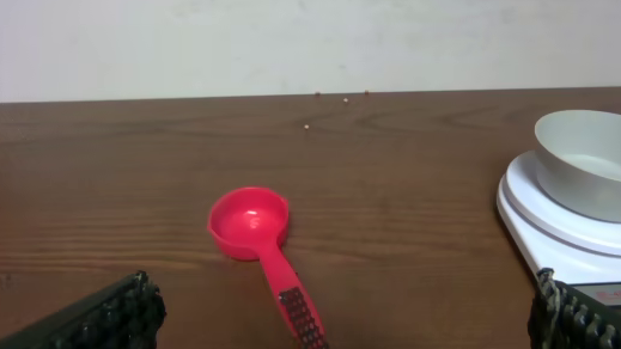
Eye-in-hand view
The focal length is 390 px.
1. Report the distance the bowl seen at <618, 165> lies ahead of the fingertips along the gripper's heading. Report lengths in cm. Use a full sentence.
The forward offset of the bowl seen at <618, 165> from the gripper's fingertips along the tool axis is 24.7 cm.
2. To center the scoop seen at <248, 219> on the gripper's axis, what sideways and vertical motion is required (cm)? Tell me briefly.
The gripper should go 8.9 cm left and 12.3 cm down.
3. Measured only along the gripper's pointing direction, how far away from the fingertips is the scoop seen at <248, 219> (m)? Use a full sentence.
In the pointing direction, the distance still to close between the jaws and the scoop seen at <248, 219> is 0.216 m.
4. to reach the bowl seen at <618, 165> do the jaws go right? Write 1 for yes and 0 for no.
1
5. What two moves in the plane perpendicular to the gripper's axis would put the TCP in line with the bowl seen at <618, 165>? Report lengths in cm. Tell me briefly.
Shift 24.7 cm right and 8.5 cm down.
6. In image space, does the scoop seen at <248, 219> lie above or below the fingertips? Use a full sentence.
The scoop seen at <248, 219> appears above the fingertips in the photo.
